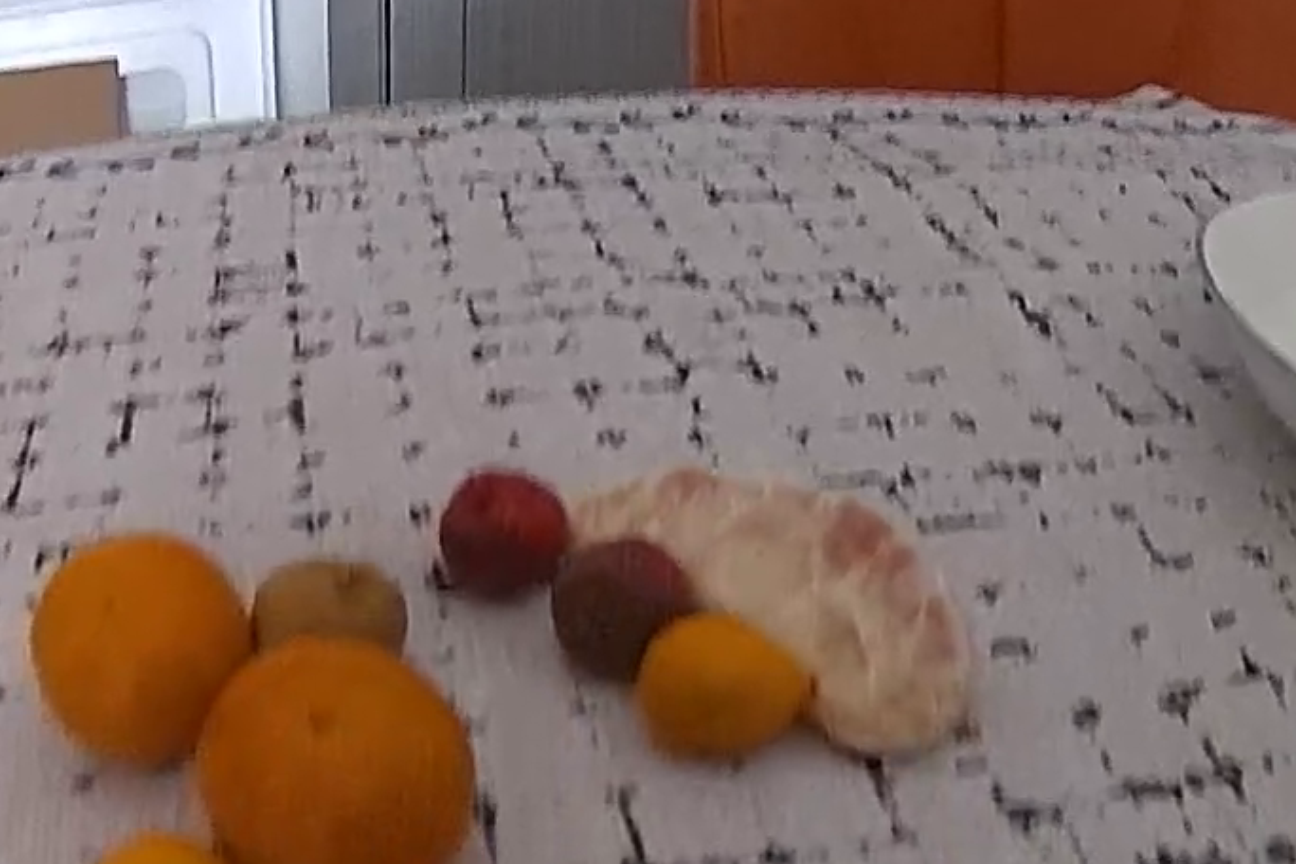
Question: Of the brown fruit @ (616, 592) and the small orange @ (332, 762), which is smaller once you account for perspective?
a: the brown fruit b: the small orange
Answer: a: the brown fruit

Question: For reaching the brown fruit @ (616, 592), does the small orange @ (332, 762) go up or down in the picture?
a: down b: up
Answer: b: up

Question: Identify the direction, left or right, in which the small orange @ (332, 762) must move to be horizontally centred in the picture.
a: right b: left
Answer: a: right

